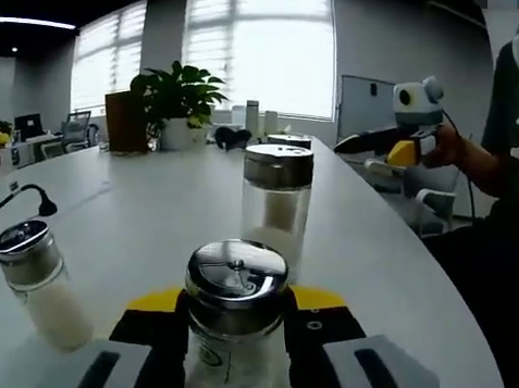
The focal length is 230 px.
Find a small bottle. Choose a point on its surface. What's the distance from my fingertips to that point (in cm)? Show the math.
Where the fingertips would meet: pixel (233, 277), depth ≈ 12.4 cm
Small bottle: pixel (277, 174), depth ≈ 15.1 cm
Ahead = object depth - fingertip depth = 15.1 - 12.4 = 2.7 cm
Right of the fingertips ≈ 2.9 cm
Down from the fingertips ≈ -6.0 cm
Straight-line distance = sqrt(ahead^2 + right^2 + down^2) = sqrt(2.7^2 + 2.9^2 + (-6.0)^2) = 7.2 cm
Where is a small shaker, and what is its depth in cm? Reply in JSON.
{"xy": [236, 277], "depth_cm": 8.1}
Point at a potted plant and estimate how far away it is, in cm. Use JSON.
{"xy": [178, 96], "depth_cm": 79.7}
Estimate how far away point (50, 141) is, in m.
1.876
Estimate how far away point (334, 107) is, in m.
2.099
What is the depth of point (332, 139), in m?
2.197
